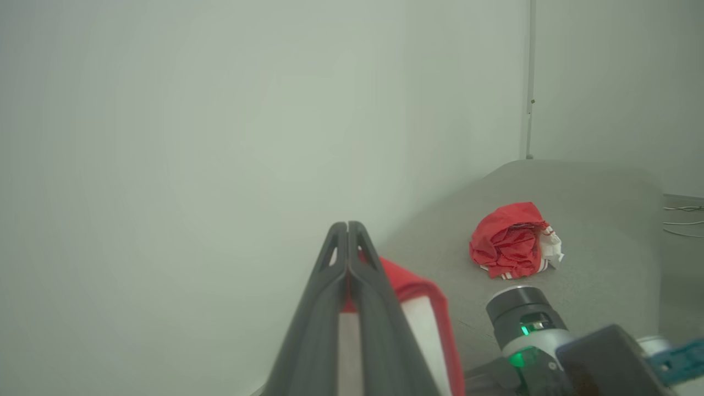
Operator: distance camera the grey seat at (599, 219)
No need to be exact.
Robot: 65 centimetres.
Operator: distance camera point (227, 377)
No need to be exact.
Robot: 66 centimetres.
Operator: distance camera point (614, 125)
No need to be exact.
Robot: 131 centimetres.
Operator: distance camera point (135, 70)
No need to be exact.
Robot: 43 centimetres.
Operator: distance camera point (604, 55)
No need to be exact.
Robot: 123 centimetres.
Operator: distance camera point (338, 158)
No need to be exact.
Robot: 76 centimetres.
